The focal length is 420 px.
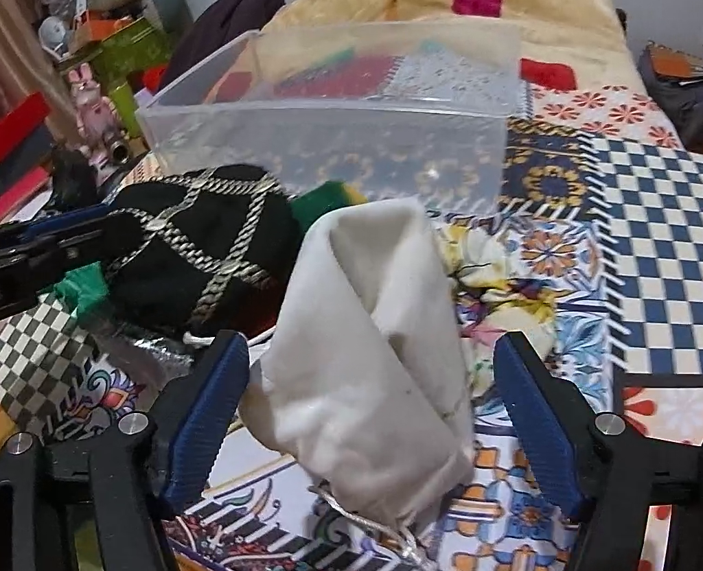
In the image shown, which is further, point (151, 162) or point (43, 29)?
point (43, 29)

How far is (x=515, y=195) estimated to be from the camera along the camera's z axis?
0.814ft

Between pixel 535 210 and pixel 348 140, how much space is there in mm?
119

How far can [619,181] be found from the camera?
9.46 inches

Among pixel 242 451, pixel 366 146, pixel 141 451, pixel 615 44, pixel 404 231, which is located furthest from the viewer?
pixel 615 44

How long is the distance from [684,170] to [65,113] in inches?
81.57

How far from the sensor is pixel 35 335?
24.9cm

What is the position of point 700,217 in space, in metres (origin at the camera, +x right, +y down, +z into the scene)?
(0.229, -0.037, 0.207)

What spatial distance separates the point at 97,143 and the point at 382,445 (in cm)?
128.1

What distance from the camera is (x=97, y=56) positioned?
1285mm

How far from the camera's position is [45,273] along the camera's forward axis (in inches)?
5.23

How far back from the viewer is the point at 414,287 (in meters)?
0.145

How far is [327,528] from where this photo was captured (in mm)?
149

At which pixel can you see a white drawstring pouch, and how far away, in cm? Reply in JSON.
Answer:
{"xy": [373, 348], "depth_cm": 12.2}

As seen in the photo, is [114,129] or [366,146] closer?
[366,146]

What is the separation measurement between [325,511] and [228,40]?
91.5 centimetres

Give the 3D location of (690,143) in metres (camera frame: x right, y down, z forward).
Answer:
(1.074, -0.413, 0.966)

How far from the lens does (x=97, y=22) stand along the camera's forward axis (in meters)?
1.231

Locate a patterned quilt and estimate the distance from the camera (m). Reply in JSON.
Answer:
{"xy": [675, 226], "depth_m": 0.208}
